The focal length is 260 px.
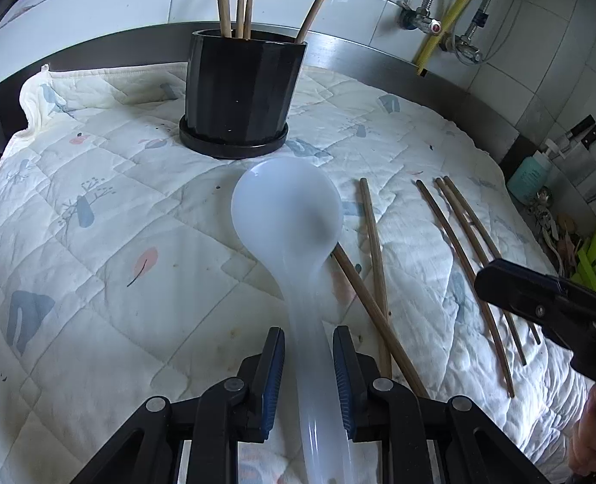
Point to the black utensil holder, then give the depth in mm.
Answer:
(236, 92), 186 mm

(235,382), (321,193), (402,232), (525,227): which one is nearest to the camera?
(235,382)

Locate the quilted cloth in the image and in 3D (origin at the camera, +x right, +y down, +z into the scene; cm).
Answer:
(95, 234), at (-14.1, -0.9, 14.3)

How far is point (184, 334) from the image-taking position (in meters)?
0.121

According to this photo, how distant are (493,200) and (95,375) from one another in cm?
49.3

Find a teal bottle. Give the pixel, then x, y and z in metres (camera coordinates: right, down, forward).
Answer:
(528, 174), at (0.471, -0.157, 0.378)

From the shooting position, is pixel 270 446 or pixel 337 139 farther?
pixel 337 139

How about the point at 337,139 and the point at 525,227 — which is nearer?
the point at 337,139

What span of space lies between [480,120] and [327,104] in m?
0.406

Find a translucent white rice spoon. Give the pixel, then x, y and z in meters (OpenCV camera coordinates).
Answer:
(292, 242), at (-0.004, 0.000, 0.167)

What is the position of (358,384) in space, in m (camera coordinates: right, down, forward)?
(0.020, 0.047, 0.076)

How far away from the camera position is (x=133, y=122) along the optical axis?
0.793 ft

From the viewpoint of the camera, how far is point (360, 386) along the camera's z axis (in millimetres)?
75

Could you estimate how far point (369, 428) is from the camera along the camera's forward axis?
0.061 m

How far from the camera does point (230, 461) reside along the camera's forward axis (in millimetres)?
45

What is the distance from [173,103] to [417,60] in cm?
45.7

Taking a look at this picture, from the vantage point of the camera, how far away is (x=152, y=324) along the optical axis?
0.119 meters

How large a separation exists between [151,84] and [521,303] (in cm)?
43.4

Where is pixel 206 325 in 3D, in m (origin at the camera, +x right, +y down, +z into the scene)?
(-0.048, 0.043, 0.127)

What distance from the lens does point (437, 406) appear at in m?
0.064

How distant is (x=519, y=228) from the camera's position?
30.2 centimetres
